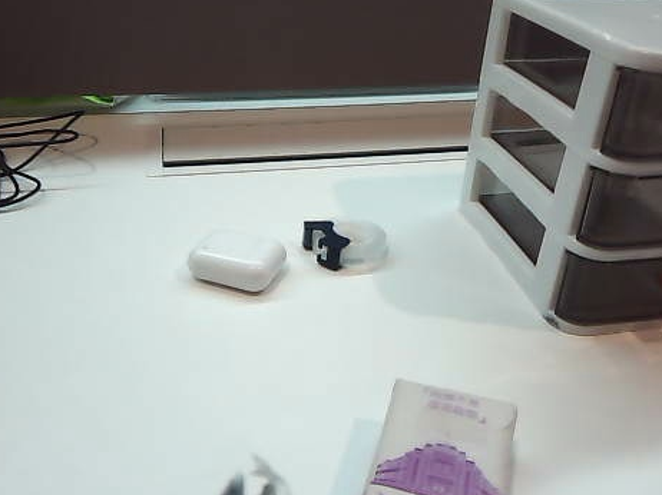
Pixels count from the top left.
Input: quick q: the dark clip at pixel (344, 242) under 20 centimetres from the cam? Return JSON.
Output: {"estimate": false}
Input: between the spot at (241, 66) and the small white rounded case at pixel (235, 261) which is further from camera
Return JSON.
Output: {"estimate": "spot at (241, 66)"}
Input: What distance is the spot at (432, 389) from the camera at? In centimeters, please. No need to be exact. Return JSON.
Output: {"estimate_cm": 28}
Input: What distance is the spot at (327, 170) from the camera at? In centimeters, please. No need to be exact. Return JSON.
Output: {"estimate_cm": 55}
